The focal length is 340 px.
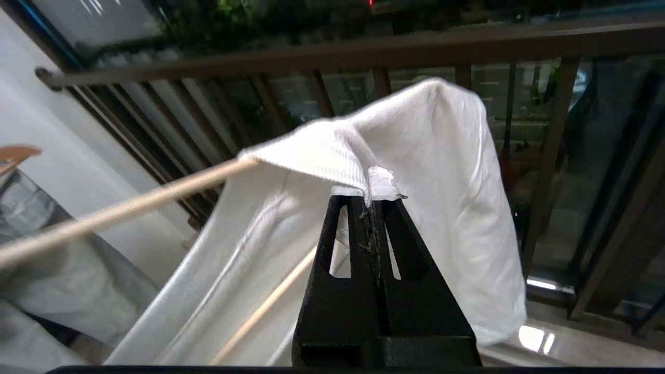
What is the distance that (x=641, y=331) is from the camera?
72.2 cm

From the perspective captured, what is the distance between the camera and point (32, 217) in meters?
0.65

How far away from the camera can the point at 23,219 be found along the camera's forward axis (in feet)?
2.10

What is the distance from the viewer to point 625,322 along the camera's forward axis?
0.75m

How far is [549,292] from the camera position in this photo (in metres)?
0.83

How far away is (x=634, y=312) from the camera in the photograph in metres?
0.72

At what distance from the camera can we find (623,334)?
750 mm
